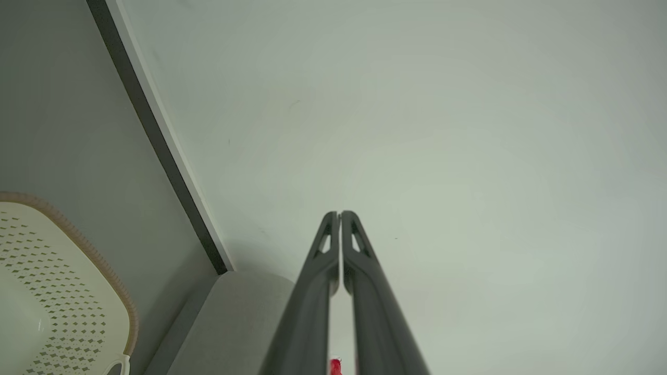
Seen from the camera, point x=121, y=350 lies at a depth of 368 millimeters.
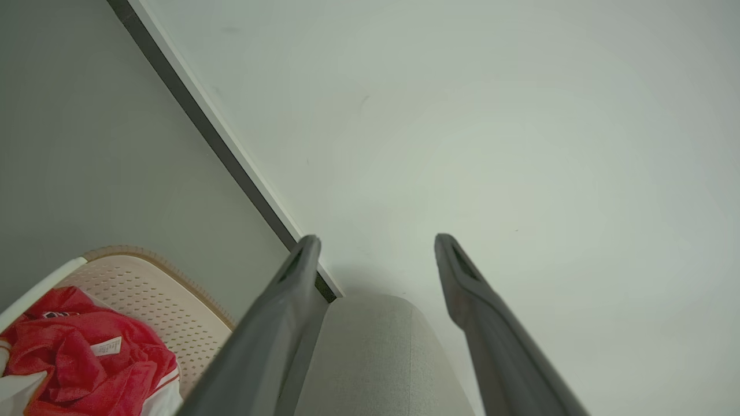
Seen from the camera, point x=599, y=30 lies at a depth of 436 millimeters.
